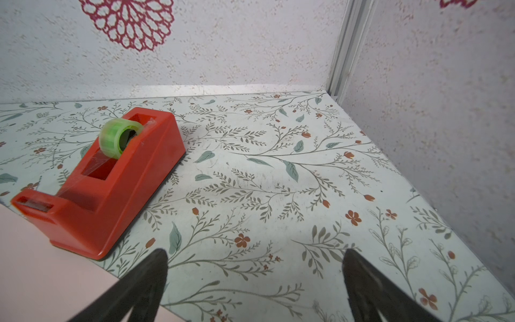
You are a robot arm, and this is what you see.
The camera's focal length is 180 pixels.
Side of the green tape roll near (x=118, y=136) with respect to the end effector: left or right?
Easy: left.
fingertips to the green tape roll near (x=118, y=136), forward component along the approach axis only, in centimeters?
Something like 10.9 centimeters.
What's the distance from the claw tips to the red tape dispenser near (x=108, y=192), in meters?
0.154 meters in a straight line.
